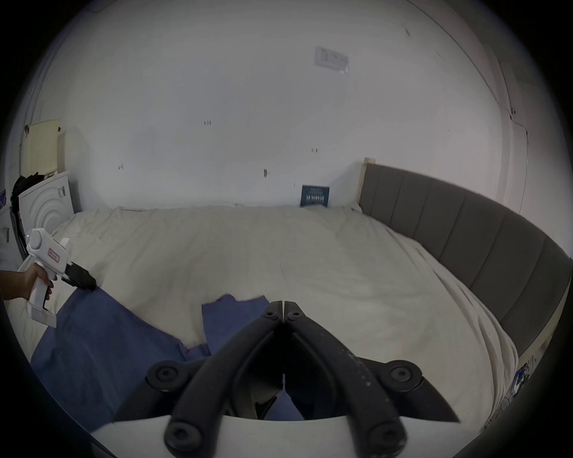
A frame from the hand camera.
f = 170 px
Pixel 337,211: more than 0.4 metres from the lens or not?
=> Yes
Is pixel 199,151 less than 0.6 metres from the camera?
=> No
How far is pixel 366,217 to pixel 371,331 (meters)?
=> 0.671 metres
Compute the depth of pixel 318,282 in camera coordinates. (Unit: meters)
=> 0.386 metres
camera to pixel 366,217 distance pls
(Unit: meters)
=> 0.825 metres
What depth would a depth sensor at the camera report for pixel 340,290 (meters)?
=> 0.362 metres
